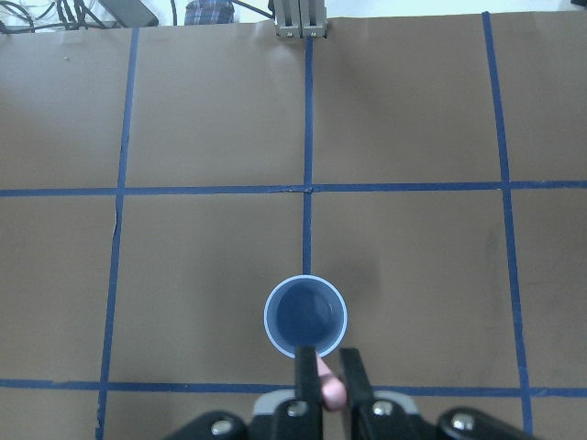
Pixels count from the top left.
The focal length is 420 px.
> what depth is point (466, 46) at
(1) 42.7 inches (2) 5.8 inches (3) 22.0 inches (4) 11.3 inches
3
> How far from the camera would you say point (73, 259) is?
(1) 86.1 inches (2) 21.2 inches (3) 33.8 inches (4) 54.0 inches
2
> please estimate depth for point (196, 169)
(1) 21.7 inches (2) 33.9 inches (3) 53.0 inches
1
> Quick one: depth of point (313, 56)?
(1) 58.7 inches (2) 22.5 inches (3) 36.3 inches
2
> So how far away from us is point (488, 97) in this picture?
(1) 21.3 inches (2) 31.9 inches
1
